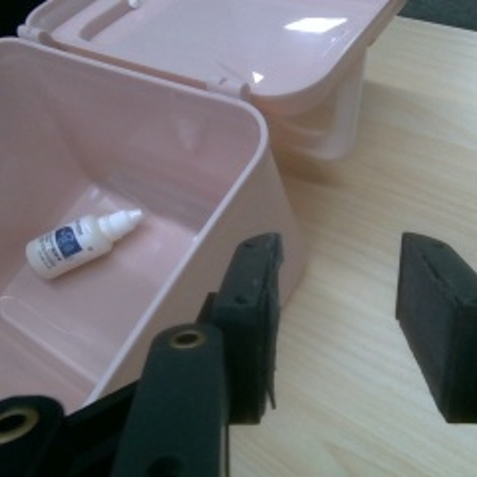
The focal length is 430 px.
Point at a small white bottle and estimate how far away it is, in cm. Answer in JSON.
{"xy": [78, 241], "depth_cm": 30.2}
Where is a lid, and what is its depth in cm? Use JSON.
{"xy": [273, 44], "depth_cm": 24.7}
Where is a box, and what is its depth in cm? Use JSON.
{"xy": [56, 134], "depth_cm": 31.9}
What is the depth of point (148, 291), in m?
0.30
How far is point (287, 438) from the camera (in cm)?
24.2
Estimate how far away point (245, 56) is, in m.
0.25
